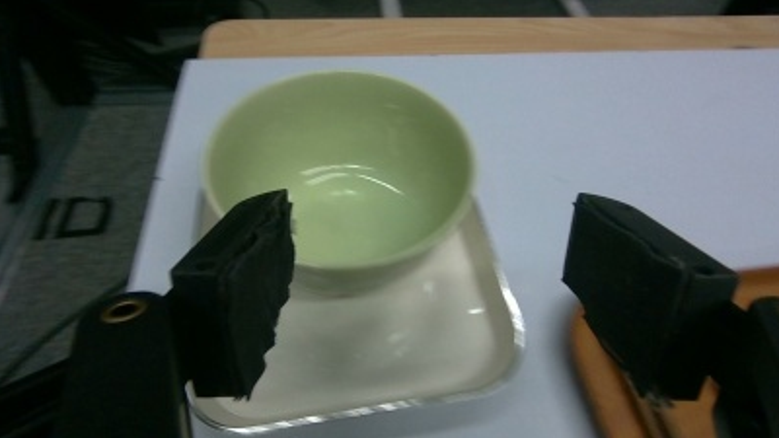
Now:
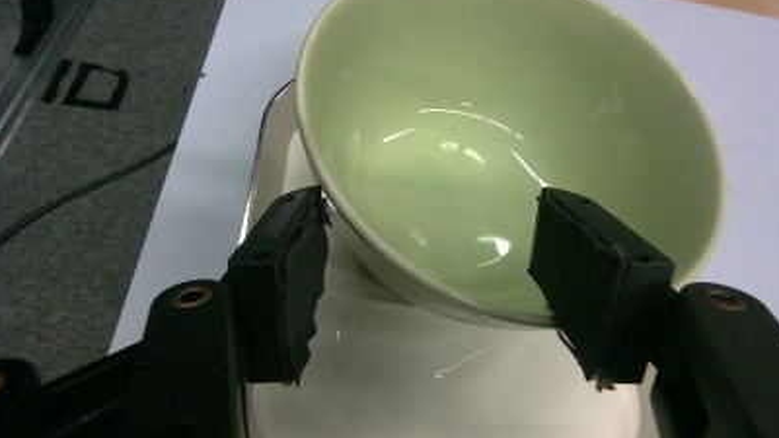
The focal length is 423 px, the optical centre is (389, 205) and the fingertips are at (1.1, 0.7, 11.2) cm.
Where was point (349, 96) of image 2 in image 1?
[248, 175]
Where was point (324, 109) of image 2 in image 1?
[227, 184]
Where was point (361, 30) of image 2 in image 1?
[244, 133]
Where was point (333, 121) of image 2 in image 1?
[238, 191]
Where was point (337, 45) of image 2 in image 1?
[229, 145]
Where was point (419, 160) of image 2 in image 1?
[315, 206]
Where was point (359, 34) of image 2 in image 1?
[243, 136]
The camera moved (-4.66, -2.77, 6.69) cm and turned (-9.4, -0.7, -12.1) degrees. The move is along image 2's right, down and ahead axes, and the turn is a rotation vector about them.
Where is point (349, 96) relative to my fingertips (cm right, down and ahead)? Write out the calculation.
Same point in image 1: (248, 175)
Lens distortion: small
Corrected for the turn = (248, 175) rotated by (9.4, 0.7, 12.1) degrees = (266, 75)
Parallax in x = 266 - 349 = -83 px
Pixels from centre = 266 - 389 = -123 px
Depth = (focal length * move right - pixels from centre * move ahead) / parallax = (423 * (-4.66) - (-123) * 6.69) / (-83) = (-1971.18 - (-822.87)) / (-83) = -1148.31 / (-83) = 13.8 cm
Right of the camera = (x - centre x) * depth / focal length = (349 - 389) * 13.8 / 423 = -1.3 cm
Down from the camera = (y - centre y) * depth / focal length = (96 - 205) * 13.8 / 423 = -3.6 cm
Offset = (right, down, depth) - fingertips = (-1.3, -3.6, 13.8) - (1.1, 0.7, 11.2) = (-2.4, -4.3, 2.6) cm
Between the fingers? no
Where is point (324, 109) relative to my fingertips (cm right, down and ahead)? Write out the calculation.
Same point in image 1: (227, 184)
Lens distortion: small
Corrected for the turn = (227, 184) rotated by (9.4, 0.7, 12.1) degrees = (244, 80)
Parallax in x = 244 - 324 = -80 px
Pixels from centre = 244 - 389 = -145 px
Depth = (focal length * move right - pixels from centre * move ahead) / parallax = (423 * (-4.66) - (-145) * 6.69) / (-80) = (-1971.18 - (-970.05)) / (-80) = -1001.13 / (-80) = 12.5 cm
Right of the camera = (x - centre x) * depth / focal length = (324 - 389) * 12.5 / 423 = -1.9 cm
Down from the camera = (y - centre y) * depth / focal length = (109 - 205) * 12.5 / 423 = -2.8 cm
Offset = (right, down, depth) - fingertips = (-1.9, -2.8, 12.5) - (1.1, 0.7, 11.2) = (-3.0, -3.5, 1.3) cm
Between the fingers? no
